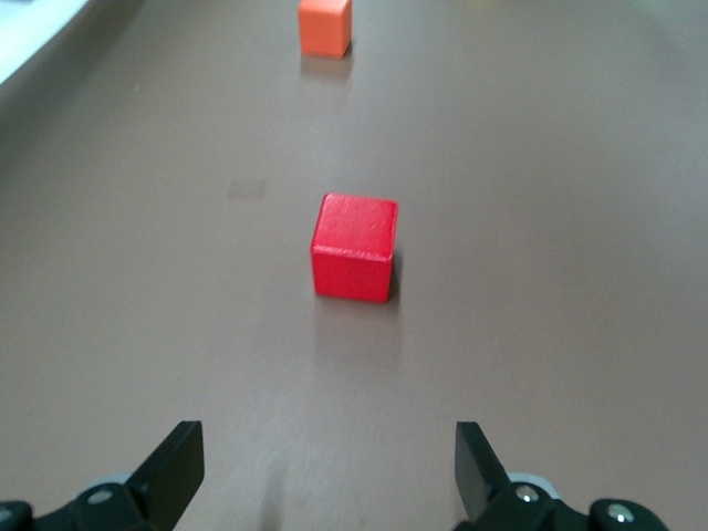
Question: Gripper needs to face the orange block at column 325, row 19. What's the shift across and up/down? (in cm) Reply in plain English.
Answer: Move 2.4cm to the left and 30.1cm up.

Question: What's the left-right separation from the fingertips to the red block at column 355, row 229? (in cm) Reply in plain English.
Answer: For the red block at column 355, row 229: 0.9cm to the right.

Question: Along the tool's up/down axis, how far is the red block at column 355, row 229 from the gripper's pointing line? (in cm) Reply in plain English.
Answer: Should be 7.8cm up.

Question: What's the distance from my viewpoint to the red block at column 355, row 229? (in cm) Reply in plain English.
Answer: Depth: 26.4cm.

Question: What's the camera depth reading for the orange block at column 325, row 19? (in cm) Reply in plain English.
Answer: About 45.0cm from the camera.

